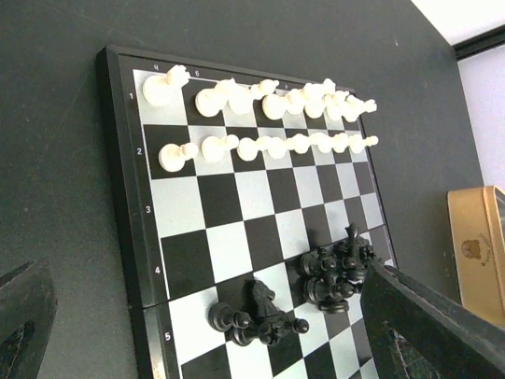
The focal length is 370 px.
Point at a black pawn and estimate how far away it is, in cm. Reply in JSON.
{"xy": [223, 318], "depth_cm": 19.8}
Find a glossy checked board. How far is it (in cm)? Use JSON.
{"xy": [204, 229], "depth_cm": 21.4}
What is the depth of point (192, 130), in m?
0.226
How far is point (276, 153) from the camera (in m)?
0.265
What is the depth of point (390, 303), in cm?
8.0
